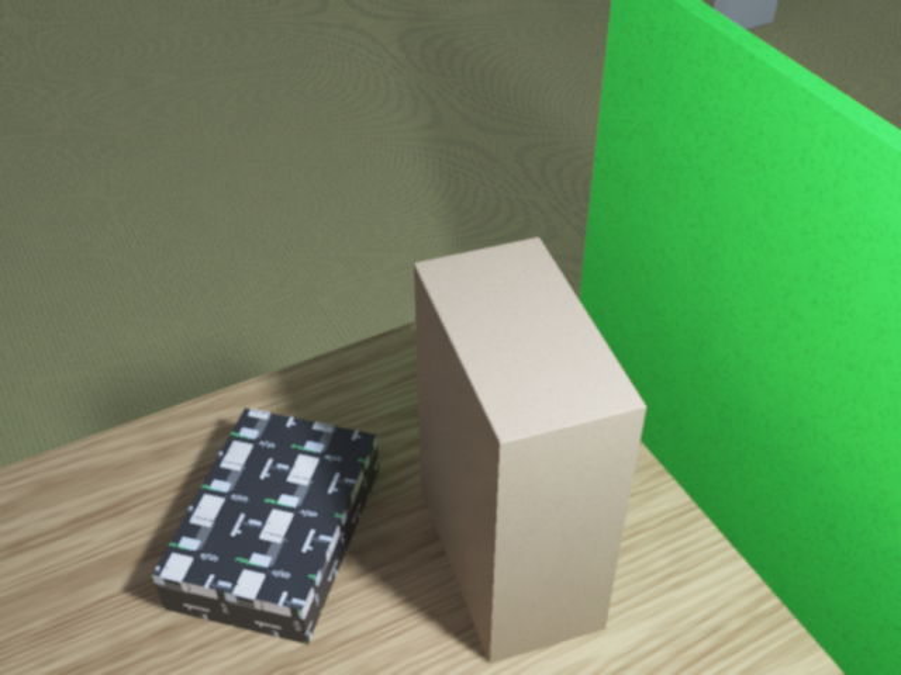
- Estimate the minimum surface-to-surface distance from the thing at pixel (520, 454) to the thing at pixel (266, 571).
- 4cm.
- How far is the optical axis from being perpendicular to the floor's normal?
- 43°.
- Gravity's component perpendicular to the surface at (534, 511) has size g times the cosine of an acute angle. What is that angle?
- 90°.
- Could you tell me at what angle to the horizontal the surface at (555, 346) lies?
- 0°.
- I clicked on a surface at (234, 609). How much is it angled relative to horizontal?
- 90°.
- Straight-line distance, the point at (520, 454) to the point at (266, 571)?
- 27cm.
